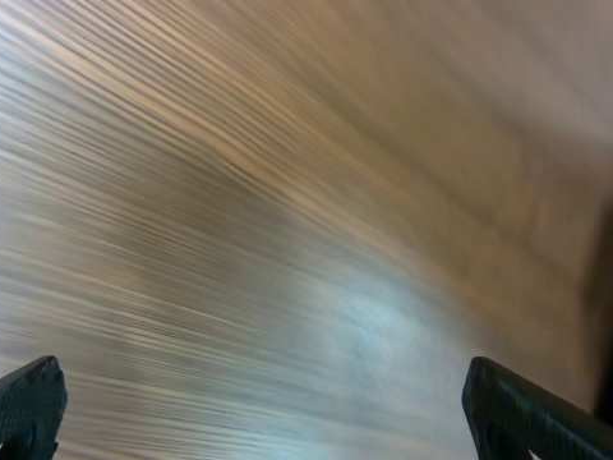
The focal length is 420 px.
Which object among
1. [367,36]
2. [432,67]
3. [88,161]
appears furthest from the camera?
[432,67]

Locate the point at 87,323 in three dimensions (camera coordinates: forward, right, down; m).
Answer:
(0.149, -0.083, 0.035)

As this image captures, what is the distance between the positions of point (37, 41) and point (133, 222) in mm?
68

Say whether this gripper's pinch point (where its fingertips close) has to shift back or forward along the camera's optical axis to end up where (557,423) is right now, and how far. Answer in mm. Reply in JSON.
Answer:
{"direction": "back", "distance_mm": 24}

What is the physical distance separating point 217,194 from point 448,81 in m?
0.135

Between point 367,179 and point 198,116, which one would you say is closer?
point 198,116

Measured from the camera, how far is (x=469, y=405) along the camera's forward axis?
0.318 feet

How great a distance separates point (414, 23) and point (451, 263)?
127 mm

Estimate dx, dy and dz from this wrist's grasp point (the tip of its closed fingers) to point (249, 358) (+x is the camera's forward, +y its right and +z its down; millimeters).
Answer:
(91, -16, 24)

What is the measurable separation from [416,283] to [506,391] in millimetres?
148

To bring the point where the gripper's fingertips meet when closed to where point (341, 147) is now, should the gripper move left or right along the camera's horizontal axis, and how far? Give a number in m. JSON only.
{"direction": "right", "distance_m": 0.025}

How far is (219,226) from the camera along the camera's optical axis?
16.9cm

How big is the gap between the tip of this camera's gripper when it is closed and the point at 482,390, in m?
0.047

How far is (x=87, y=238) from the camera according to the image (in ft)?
0.472

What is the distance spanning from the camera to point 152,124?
0.149m

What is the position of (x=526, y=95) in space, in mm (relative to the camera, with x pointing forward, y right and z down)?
(248, 125, -77)

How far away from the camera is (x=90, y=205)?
143 mm

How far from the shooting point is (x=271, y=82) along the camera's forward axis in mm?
170

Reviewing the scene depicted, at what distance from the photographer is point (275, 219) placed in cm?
18.1

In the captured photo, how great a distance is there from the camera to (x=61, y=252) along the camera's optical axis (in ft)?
0.460

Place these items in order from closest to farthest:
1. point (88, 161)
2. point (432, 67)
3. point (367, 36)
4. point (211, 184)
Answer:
point (88, 161)
point (211, 184)
point (367, 36)
point (432, 67)

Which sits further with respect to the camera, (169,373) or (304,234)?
(304,234)

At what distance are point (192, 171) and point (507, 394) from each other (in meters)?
0.126

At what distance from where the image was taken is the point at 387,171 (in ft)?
0.681

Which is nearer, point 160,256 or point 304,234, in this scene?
point 160,256

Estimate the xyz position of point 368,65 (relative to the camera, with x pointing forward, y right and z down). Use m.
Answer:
(0.192, 0.028, -0.075)

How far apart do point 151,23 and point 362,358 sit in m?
0.181
